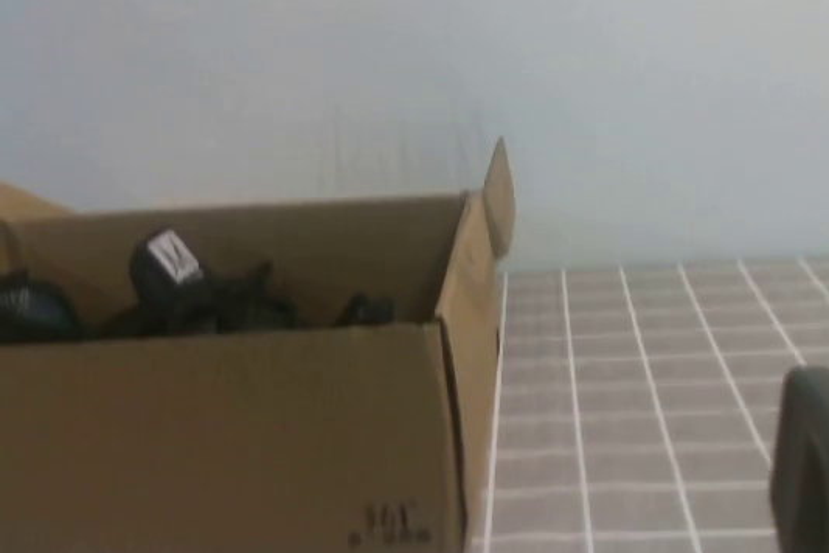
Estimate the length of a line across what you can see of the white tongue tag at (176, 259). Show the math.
Real size: about 3.1 cm
Edges: (157, 235), (192, 279)
Apparent size = sqrt((192 - 157)^2 + (279 - 235)^2) = 56 px
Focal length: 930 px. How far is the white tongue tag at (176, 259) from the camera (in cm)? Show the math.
Depth = focal length * real size / apparent size = 930 * 3.1 / 56 = 51.5 cm
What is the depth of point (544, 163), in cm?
76.3
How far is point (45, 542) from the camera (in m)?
0.43
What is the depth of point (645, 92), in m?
0.74
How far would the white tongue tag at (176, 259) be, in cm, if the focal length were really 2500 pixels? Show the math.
Depth = focal length * real size / apparent size = 2500 * 3.1 / 56 = 138.4 cm
